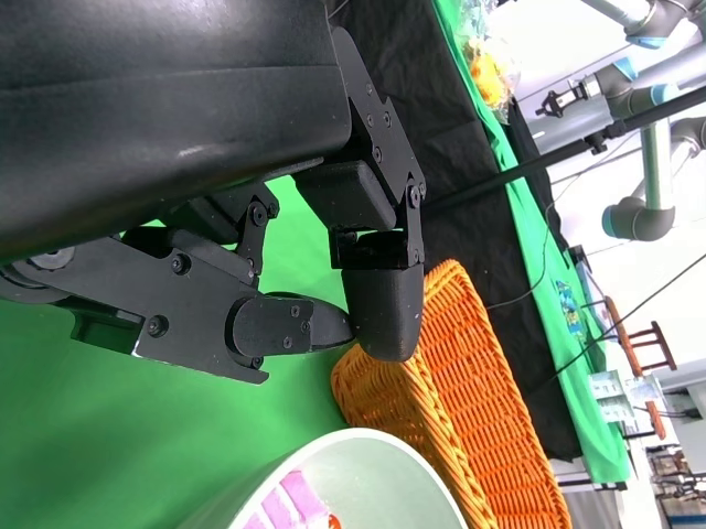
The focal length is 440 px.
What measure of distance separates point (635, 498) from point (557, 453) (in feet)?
1.624

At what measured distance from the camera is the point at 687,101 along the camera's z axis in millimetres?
696

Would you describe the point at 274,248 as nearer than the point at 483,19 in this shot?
Yes

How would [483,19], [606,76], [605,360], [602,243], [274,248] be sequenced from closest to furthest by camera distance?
1. [274,248]
2. [483,19]
3. [605,360]
4. [606,76]
5. [602,243]

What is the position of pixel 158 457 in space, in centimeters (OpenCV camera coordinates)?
(-9.5, 9.1, 20.2)

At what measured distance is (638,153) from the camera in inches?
66.69

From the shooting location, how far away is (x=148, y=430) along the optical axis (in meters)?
0.203

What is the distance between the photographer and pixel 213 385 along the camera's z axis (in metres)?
0.241

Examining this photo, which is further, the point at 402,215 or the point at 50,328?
the point at 50,328

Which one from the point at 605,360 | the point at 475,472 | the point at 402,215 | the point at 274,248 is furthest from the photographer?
the point at 605,360

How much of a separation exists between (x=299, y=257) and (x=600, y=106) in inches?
59.37

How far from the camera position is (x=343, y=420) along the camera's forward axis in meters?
0.333

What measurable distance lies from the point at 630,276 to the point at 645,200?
63.7 centimetres

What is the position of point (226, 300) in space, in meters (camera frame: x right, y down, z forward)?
(-0.029, 0.007, 0.093)

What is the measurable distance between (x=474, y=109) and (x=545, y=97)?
0.654 metres

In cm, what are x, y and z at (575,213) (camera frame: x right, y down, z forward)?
(91.7, -22.4, 184.4)

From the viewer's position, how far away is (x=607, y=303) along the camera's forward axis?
116.2cm

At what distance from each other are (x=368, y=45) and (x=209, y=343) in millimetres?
919

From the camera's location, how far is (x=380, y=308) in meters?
0.139

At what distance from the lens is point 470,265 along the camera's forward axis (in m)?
0.904

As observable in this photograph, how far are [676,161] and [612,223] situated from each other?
1.004ft

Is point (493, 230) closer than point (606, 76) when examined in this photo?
Yes

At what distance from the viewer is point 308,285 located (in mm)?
355
